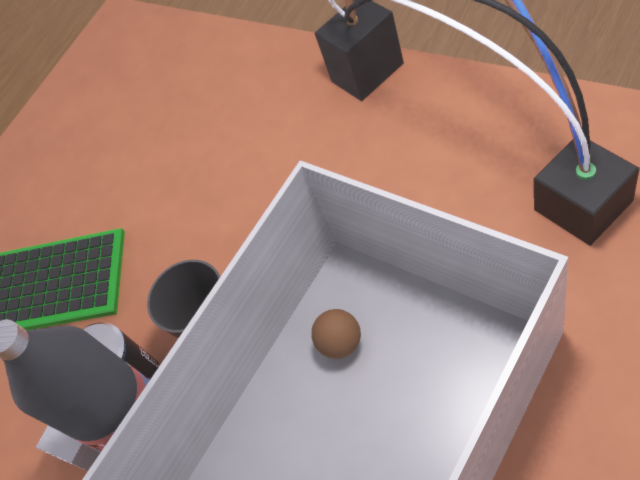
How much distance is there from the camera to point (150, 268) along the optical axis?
99.4 centimetres

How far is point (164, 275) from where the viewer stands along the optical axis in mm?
850

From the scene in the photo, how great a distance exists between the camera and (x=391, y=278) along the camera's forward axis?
88.9cm

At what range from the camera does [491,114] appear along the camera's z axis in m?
0.978

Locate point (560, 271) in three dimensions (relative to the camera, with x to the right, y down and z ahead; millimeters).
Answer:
(216, 28, 659)

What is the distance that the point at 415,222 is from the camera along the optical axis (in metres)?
0.761

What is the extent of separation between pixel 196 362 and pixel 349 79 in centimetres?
47.0

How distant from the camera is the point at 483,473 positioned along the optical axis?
2.253 ft

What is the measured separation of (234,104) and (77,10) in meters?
1.580

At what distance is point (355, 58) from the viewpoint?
3.225ft

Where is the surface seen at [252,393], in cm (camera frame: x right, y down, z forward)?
(-7.9, 18.0, 85.9)

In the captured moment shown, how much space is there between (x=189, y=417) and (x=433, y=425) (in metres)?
0.261

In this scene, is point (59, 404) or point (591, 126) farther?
point (591, 126)

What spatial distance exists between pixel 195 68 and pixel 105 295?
16.22 inches

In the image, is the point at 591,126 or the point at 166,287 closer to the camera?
the point at 166,287

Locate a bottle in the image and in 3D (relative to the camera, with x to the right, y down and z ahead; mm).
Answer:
(69, 381), at (-218, 123, 639)

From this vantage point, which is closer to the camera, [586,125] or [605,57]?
[586,125]

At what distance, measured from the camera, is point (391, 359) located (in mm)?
836
